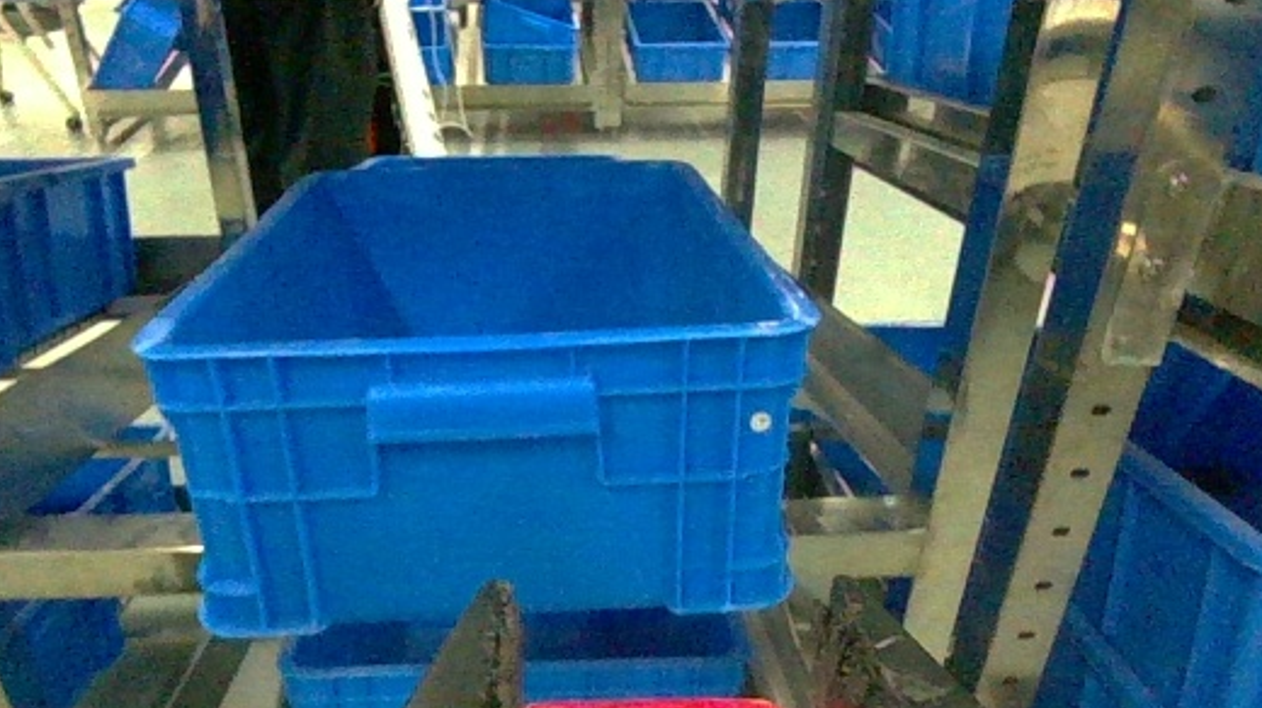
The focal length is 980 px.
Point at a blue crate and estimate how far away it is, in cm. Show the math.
Position in the image: (450, 377)
Edge pixels: (162, 406), (801, 372)
Size in pixels = sqrt((801 - 162)^2 + (406 - 372)^2) = 640 px
True size: about 30.2 cm
Distance from the camera = focal length * true size / size in pixels = 980 * 30.2 / 640 = 46.2 cm
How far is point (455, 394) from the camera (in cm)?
44.2
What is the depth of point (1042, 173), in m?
0.511
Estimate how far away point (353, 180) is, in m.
0.816
